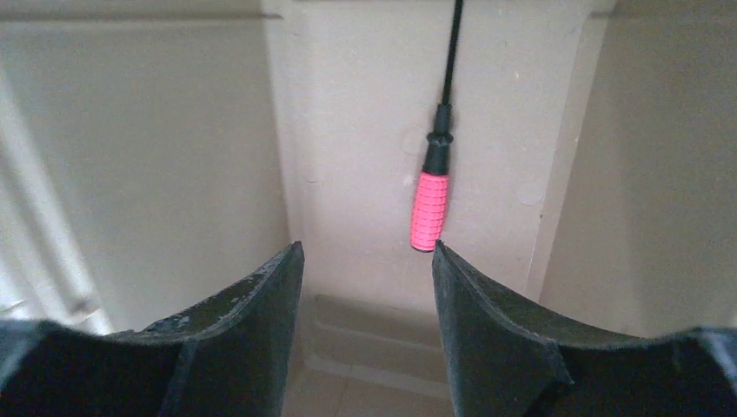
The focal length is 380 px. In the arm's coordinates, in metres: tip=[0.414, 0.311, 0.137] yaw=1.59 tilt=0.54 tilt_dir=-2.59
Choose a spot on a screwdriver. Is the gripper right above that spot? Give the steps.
Screwdriver: at (430, 208)
Spot straight below the gripper: (418, 164)
Gap right in the picture ≈ 0.013 m
Gap up in the picture ≈ -0.023 m
Picture right, in the arm's axes = (cos(yaw), sin(yaw)) = (cos(1.59), sin(1.59)) = (-0.019, 1.000)
Picture up, in the arm's axes = (-sin(yaw), cos(yaw)) = (-1.000, -0.019)
Move = gap right × picture right + gap up × picture up = 0.013 × (-0.019, 1.000) + (-0.023) × (-1.000, -0.019) = (0.023, 0.013) m
Target = tip + move = (0.414, 0.311) + (0.023, 0.013) = (0.437, 0.324) m
Distance to move = √(0.023² + 0.013²) = 0.026 m
Lined up (within 0.02 m)? 0.026 ≥ 0.02, so no
